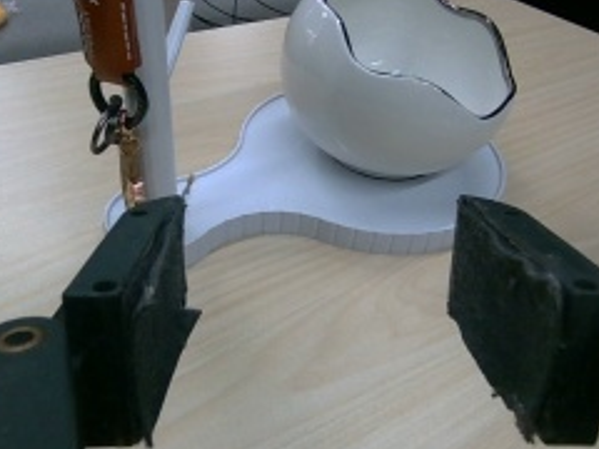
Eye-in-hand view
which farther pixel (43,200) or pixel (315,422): Pixel (43,200).
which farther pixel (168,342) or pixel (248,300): Pixel (248,300).
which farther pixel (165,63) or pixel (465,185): Pixel (465,185).
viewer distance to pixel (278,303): 0.262 metres.
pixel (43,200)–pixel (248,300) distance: 0.135 metres.
